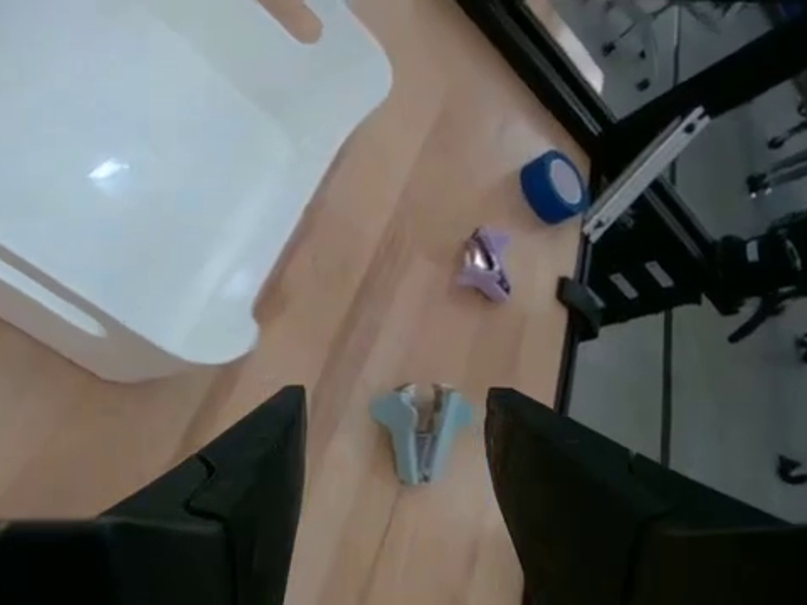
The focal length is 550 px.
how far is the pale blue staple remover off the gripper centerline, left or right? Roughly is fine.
right by 28 millimetres

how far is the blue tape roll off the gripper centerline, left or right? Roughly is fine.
right by 166 millimetres

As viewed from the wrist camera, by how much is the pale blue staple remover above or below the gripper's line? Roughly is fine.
down by 106 millimetres

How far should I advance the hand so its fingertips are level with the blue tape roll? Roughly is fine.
371 millimetres

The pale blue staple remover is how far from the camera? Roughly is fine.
289 millimetres

